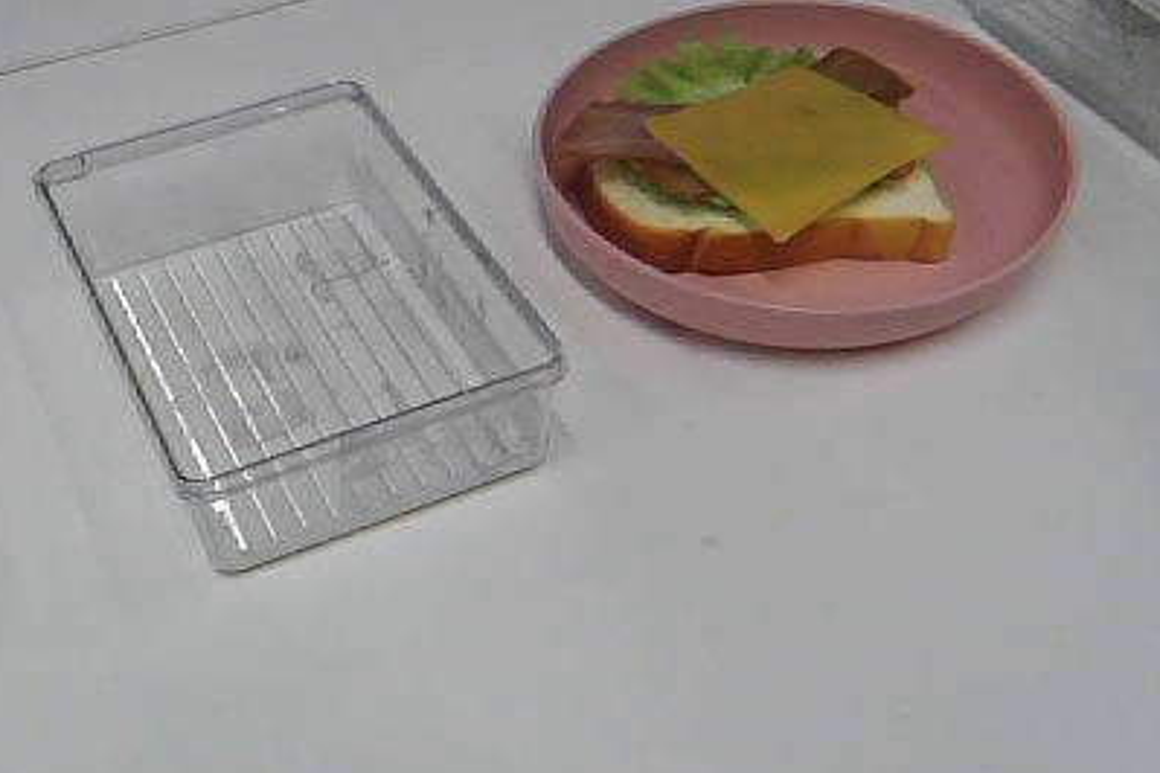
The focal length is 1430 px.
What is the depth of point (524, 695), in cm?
43.6
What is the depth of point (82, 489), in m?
0.499
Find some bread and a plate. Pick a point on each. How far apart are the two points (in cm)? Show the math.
Bread: pixel (899, 219), depth ~ 54.5 cm
Plate: pixel (1004, 172), depth ~ 57.6 cm
Offset across the image ~ 5.7 cm
Depth offset = 57.6 - 54.5 = 3.1 cm
Distance = sqrt(offset across the image**2 + depth offset**2) = sqrt(5.7**2 + 3.1**2) = 6.5 cm
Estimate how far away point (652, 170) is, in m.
0.563
